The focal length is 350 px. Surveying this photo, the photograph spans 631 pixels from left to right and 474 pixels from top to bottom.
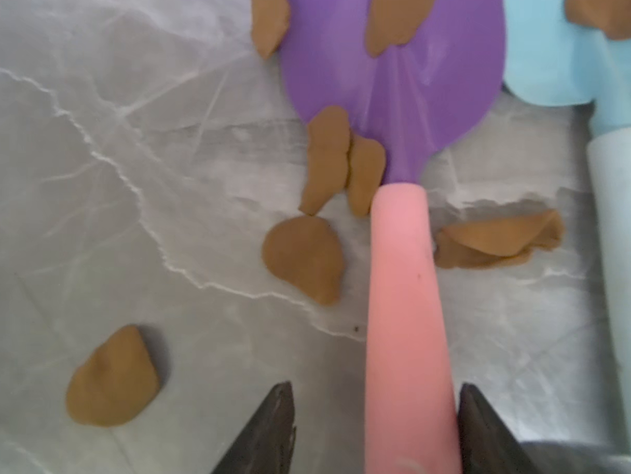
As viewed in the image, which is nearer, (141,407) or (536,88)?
(536,88)

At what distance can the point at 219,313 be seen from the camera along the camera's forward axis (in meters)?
0.120

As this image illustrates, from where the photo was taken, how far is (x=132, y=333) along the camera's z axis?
0.403 ft

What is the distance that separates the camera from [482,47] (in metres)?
0.100

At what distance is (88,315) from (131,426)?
0.116 feet

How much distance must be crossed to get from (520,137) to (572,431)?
89mm

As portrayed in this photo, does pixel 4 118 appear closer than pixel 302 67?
No

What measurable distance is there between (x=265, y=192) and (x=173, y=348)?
0.177ft

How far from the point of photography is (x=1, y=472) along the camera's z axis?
0.424ft

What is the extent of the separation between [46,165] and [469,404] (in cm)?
14.6

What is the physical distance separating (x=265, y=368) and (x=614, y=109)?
0.132 meters

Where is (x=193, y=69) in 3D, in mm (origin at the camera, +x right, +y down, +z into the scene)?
(-40, -53, 122)

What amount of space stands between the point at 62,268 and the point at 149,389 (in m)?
0.046

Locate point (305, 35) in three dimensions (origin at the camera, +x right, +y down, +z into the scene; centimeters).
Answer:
(-0.2, -6.1, 11.0)

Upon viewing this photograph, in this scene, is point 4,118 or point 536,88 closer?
point 536,88

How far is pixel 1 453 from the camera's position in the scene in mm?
129

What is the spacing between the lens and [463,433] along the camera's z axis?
0.083 meters

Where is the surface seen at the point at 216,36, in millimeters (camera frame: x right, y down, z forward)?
(-33, -64, 121)

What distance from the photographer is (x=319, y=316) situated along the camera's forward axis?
0.115 meters

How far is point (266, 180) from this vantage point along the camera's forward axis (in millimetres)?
118

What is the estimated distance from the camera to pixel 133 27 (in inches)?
4.93
